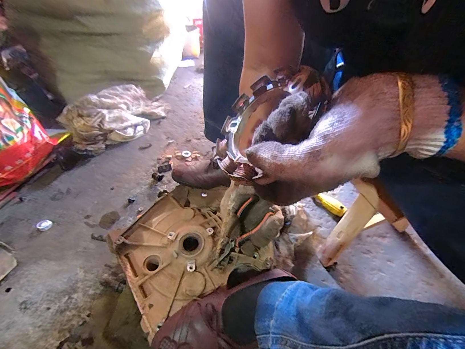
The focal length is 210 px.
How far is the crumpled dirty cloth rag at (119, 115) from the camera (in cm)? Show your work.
Edges: (72, 140), (167, 104)
Real span ≈ 39.2 cm
Apparent span = √((167 - 72)² + (140 - 104)²) = 102 px
Depth = focal length · real span / apparent span = 210 · 39.2 / 102 = 80.7 cm
